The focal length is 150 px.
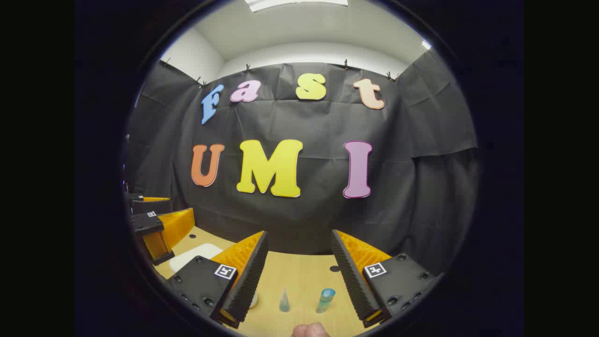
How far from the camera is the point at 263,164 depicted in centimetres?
83.9

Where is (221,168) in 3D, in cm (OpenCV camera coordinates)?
(-49.3, -10.5, 92.0)

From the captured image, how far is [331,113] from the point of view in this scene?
82.8 centimetres

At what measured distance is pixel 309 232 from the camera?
0.81 metres

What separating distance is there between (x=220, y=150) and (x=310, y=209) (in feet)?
2.38

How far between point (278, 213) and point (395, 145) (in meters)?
0.87

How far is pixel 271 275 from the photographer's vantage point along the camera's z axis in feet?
1.89

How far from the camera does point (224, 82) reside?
972mm

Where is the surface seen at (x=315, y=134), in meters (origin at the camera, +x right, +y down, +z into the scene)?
(0.108, -0.310, 0.820)

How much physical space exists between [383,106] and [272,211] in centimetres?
106.8

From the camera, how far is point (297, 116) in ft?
2.79

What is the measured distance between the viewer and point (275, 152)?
831 mm

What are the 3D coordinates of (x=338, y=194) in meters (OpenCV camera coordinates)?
(0.222, 0.072, 0.787)

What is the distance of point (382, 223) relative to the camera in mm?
790

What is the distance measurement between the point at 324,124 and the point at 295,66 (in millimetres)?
655

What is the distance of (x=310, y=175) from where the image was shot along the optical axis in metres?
0.80

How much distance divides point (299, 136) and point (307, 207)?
439 millimetres

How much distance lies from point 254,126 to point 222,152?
0.961 ft
